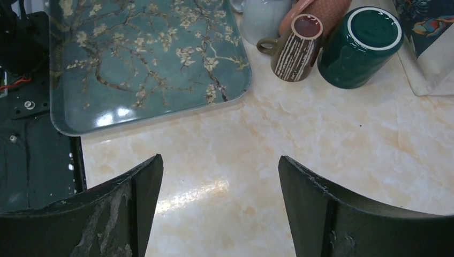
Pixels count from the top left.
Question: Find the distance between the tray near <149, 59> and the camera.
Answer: Roughly 14.9 inches

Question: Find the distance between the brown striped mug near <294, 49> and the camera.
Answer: Roughly 12.2 inches

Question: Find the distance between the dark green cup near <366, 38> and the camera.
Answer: Roughly 11.6 inches

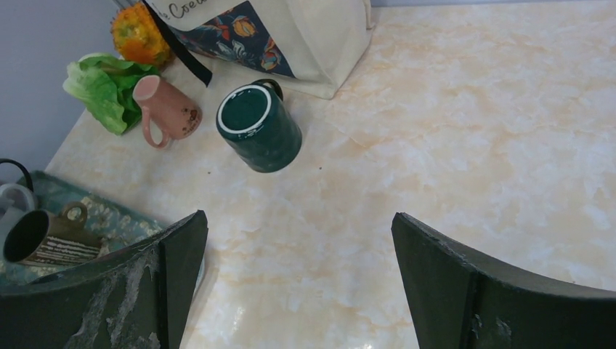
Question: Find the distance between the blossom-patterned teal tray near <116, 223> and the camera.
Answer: Roughly 18.1 inches

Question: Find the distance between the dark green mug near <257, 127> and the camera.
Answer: Roughly 13.9 inches

